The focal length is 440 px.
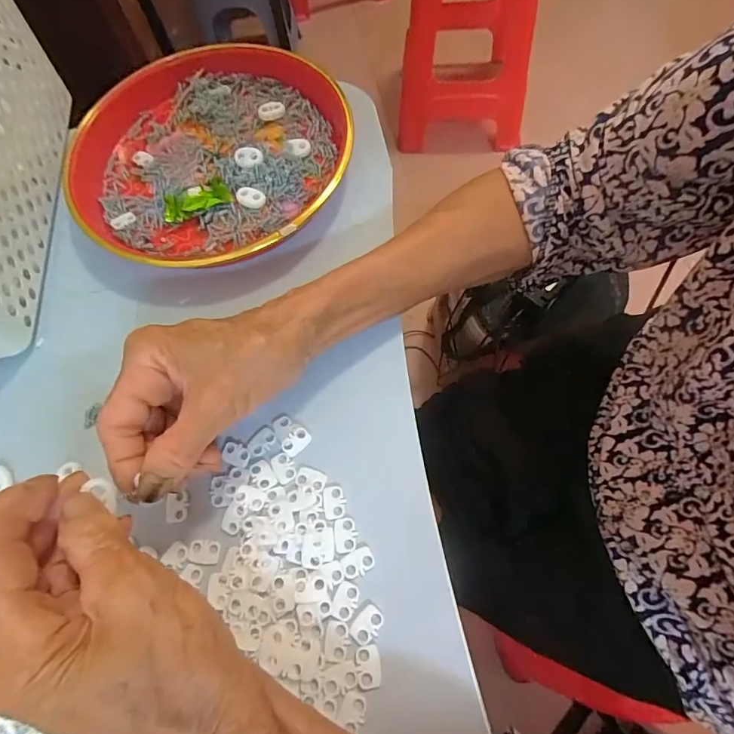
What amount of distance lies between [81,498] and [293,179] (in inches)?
10.31

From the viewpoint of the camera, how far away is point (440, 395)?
44.0 cm

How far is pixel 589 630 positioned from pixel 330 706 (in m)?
0.275

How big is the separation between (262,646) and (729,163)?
351 millimetres

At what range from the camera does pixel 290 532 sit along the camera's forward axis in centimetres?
24.7

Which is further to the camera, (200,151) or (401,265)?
(200,151)

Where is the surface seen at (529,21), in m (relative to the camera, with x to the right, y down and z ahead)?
(0.408, -0.866, 1.099)

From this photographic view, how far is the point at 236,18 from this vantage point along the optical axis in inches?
71.06

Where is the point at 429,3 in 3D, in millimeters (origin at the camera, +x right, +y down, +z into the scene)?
(184, -1068, 1286)

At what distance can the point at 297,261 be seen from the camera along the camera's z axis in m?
0.327

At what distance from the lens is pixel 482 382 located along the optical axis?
0.445m

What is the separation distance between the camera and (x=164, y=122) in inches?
15.05

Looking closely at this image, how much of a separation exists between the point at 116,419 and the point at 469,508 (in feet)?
1.033

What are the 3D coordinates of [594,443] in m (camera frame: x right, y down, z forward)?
(0.184, 0.062, 0.355)

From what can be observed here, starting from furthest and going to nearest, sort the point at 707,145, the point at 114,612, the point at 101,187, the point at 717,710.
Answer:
the point at 101,187 > the point at 717,710 > the point at 707,145 > the point at 114,612

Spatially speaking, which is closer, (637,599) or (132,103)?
(637,599)

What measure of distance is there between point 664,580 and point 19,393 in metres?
0.460

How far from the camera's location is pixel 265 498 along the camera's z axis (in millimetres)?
256

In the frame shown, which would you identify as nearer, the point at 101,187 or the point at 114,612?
the point at 114,612

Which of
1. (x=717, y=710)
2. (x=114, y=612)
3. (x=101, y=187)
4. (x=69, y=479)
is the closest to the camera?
(x=114, y=612)

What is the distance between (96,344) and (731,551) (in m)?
0.437

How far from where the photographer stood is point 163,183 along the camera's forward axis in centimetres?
35.4

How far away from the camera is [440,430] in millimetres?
419
